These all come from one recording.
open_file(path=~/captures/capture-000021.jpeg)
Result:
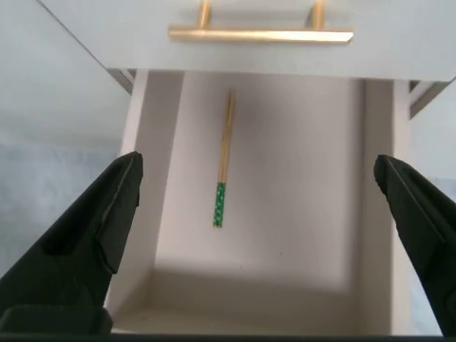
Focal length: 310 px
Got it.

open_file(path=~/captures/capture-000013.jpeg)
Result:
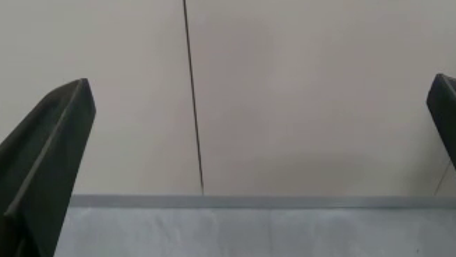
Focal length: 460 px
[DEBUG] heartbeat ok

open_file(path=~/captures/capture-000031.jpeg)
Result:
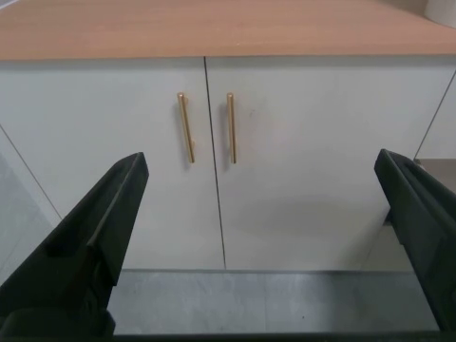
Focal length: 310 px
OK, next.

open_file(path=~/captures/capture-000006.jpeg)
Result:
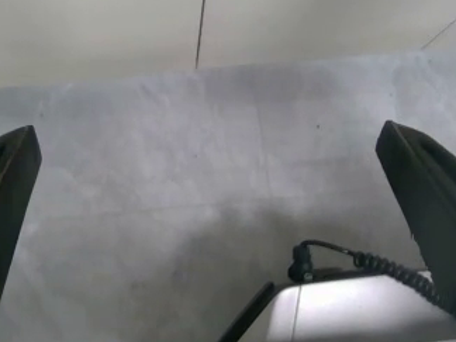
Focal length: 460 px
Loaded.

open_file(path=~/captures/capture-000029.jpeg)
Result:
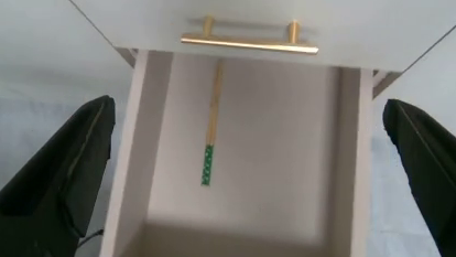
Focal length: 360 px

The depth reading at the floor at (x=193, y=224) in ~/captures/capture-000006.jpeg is 85.9 centimeters.
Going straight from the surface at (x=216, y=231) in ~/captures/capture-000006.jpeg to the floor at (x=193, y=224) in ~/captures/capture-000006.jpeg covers 4.4 centimeters.
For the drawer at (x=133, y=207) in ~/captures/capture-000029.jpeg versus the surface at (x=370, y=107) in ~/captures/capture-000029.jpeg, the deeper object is the drawer at (x=133, y=207) in ~/captures/capture-000029.jpeg.
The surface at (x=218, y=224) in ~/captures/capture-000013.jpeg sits 88.2 centimeters from the camera.
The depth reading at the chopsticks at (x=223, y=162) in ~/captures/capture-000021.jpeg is 53.9 centimeters.
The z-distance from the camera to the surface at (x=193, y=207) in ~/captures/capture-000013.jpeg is 90.4 centimeters.
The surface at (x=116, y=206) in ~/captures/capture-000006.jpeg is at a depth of 84.5 centimeters.
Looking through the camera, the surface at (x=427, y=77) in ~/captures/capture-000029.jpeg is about 45.1 centimeters away.
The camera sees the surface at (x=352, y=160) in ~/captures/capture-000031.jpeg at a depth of 62.3 centimeters.
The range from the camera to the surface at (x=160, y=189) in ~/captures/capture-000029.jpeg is 66.6 centimeters.
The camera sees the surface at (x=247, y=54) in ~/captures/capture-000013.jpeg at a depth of 59.6 centimeters.
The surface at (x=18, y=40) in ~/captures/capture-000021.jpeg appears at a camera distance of 34.3 centimeters.
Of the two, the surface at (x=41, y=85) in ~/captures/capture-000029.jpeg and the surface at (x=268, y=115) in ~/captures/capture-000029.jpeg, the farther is the surface at (x=41, y=85) in ~/captures/capture-000029.jpeg.
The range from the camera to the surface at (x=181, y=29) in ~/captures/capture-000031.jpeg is 51.0 centimeters.
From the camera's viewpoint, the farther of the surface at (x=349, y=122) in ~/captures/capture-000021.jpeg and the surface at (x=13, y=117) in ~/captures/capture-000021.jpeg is the surface at (x=13, y=117) in ~/captures/capture-000021.jpeg.
